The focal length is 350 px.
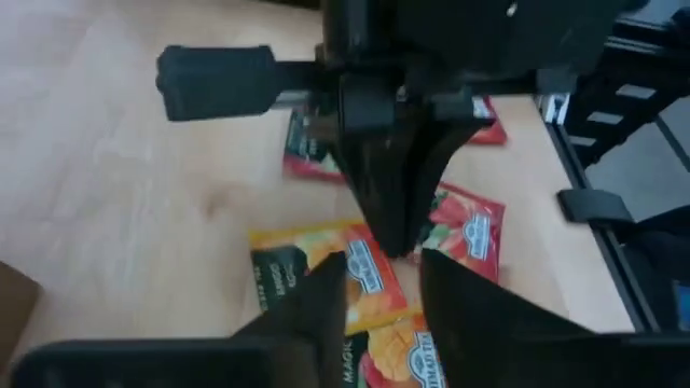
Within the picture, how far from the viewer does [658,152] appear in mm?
1683

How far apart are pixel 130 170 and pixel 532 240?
257 millimetres

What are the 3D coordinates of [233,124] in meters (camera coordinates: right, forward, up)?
(-0.078, 0.238, 0.050)

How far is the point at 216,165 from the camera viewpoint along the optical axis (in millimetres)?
218

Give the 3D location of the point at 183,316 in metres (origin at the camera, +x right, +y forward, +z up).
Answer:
(-0.080, 0.169, -0.058)

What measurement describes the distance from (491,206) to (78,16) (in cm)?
33.8

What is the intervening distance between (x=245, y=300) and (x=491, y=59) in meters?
0.153

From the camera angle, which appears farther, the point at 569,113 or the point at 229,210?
the point at 569,113

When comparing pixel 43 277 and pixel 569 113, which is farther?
pixel 569 113

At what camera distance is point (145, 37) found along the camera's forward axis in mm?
268

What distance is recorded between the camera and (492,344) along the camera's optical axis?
0.062 meters

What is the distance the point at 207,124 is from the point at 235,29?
110mm

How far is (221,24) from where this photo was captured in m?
0.294

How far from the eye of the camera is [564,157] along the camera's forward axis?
283 millimetres

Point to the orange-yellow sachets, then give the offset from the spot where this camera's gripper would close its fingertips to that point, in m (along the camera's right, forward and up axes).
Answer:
(358, 298), offset (-0.005, 0.073, -0.034)

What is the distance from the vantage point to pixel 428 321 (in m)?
0.097

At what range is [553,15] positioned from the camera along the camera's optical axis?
91 mm
